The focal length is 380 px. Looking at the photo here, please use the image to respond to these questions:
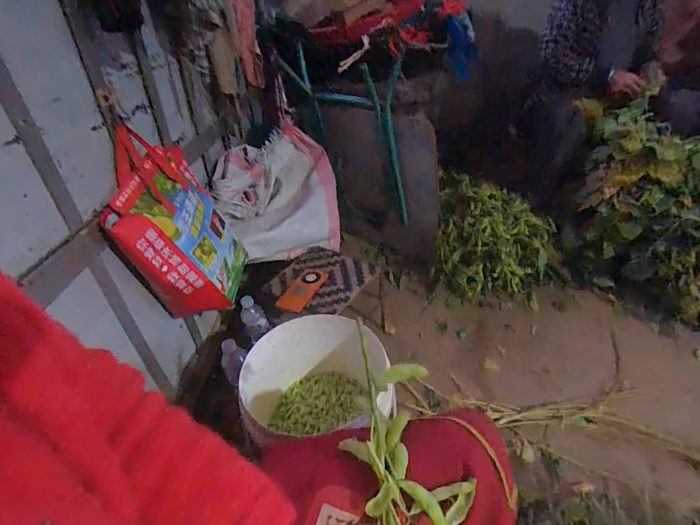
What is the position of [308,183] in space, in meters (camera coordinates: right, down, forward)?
(-0.126, -0.236, 1.155)

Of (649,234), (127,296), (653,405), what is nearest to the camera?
(127,296)

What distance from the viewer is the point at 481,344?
114.4 cm

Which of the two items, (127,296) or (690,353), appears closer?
(127,296)

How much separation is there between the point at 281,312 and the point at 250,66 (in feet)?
2.176

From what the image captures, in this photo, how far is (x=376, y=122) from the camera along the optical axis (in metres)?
0.900

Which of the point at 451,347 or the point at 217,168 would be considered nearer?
the point at 217,168

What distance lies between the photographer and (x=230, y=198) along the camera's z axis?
1.040 meters

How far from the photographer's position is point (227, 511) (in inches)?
12.65

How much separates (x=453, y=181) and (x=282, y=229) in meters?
0.543

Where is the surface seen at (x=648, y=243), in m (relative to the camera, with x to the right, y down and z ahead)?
(0.871, -0.054, 1.120)

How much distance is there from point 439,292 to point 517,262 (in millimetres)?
255

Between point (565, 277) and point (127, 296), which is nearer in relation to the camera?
point (127, 296)

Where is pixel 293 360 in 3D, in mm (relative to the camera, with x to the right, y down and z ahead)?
(-124, 217, 848)

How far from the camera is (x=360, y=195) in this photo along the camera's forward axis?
1.231 metres

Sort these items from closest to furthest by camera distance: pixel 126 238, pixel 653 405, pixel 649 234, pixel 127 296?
pixel 126 238 < pixel 127 296 < pixel 653 405 < pixel 649 234

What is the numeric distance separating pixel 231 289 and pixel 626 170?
1180 millimetres

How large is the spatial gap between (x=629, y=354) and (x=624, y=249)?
1.014 ft

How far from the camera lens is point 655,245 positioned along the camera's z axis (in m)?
1.107

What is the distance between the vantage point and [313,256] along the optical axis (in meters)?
1.075

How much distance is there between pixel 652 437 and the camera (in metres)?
0.798

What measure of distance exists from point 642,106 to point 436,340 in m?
0.922

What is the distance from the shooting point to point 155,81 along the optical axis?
0.790 metres
